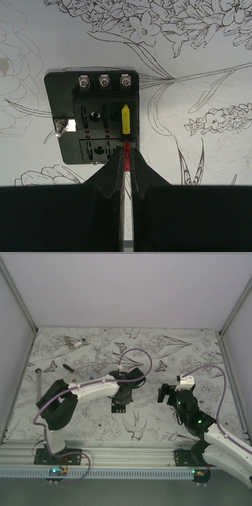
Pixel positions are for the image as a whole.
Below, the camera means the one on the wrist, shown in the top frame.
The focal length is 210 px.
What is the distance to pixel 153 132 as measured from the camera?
0.181 m

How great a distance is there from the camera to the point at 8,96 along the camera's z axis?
16.5 centimetres

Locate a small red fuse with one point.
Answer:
(128, 157)

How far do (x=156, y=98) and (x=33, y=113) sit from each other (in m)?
0.102

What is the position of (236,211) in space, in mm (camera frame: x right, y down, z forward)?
(17, 13, 31)

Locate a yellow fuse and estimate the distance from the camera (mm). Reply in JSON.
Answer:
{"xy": [125, 113], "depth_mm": 141}

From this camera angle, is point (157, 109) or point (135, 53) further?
point (157, 109)

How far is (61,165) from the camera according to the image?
201mm

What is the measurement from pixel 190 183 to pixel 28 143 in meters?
0.164

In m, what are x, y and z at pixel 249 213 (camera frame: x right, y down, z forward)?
(0.019, 0.014, 0.031)

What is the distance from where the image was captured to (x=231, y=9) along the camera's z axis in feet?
0.437

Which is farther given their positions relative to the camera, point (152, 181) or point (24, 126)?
point (24, 126)

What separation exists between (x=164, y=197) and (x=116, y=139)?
0.419 feet

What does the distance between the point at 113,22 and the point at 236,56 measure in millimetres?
92

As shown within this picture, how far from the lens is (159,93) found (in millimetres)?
163

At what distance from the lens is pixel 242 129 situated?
0.589 ft

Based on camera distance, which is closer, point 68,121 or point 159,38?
point 159,38

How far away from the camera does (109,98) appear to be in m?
0.145

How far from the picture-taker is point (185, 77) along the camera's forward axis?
156 mm

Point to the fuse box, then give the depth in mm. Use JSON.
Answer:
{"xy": [93, 118], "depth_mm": 153}
